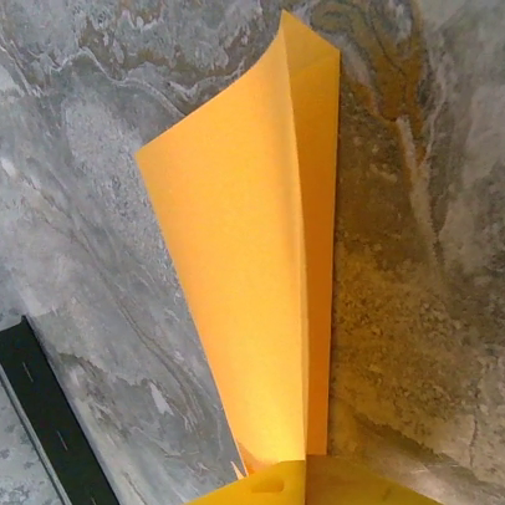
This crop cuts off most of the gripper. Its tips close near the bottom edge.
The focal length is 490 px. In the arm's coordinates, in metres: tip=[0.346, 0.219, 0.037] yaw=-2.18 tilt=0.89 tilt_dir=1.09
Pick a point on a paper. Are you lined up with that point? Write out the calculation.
Paper: pixel (239, 177)
Where the gripper would land if lowered straight down: (379, 430)
Gap right in the image ≈ -0.040 m
Gap up in the image ≈ 0.048 m
Image right, in the arm's axes = (cos(yaw), sin(yaw)) = (cos(-2.18), sin(-2.18)) = (-0.572, -0.820)
Image up, in the arm's axes = (-sin(yaw), cos(yaw)) = (0.820, -0.572)
Move = gap right × image right + gap up × image up = -0.040 × (-0.572, -0.820) + 0.048 × (0.820, -0.572) = (0.062, 0.005) m
New position = tip + move = (0.346, 0.219) + (0.062, 0.005) = (0.408, 0.224) m
Length of the move = √(0.062² + 0.005²) = 0.062 m
Lined up (within 0.02 m)? 0.062 ≥ 0.02, so no
